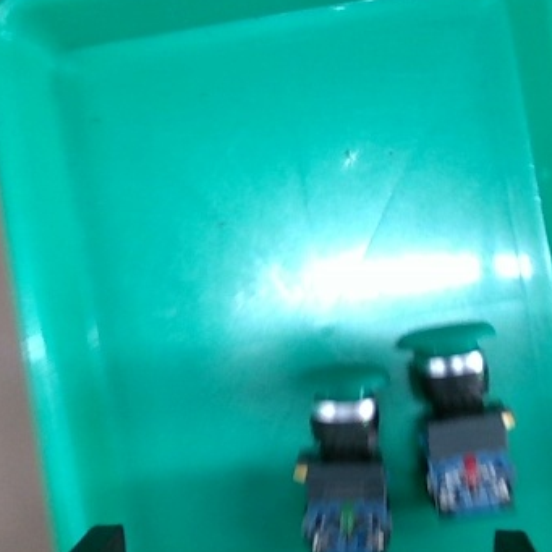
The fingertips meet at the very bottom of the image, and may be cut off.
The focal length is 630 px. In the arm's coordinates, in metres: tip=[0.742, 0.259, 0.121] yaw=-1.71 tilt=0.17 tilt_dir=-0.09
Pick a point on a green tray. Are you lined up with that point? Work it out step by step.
Green tray: pixel (282, 154)
Going straight down, the gripper lands at: (331, 474)
Offset right in the picture ≈ -0.021 m
Offset up in the picture ≈ 0.141 m
Picture right, in the arm's axes = (cos(yaw), sin(yaw)) = (cos(-1.71), sin(-1.71)) = (-0.139, -0.990)
Picture up, in the arm's axes = (-sin(yaw), cos(yaw)) = (0.990, -0.139)
Move = offset right * picture right + offset up * picture up = -0.021 * (-0.139, -0.990) + 0.141 * (0.990, -0.139) = (0.143, 0.001) m
Goal = tip + move = (0.742, 0.259) + (0.143, 0.001) = (0.885, 0.260) m
Length of the move = sqrt(0.143^2 + 0.001^2) = 0.143 m
Lined up (within 0.02 m)? 0.143 >= 0.02, so no
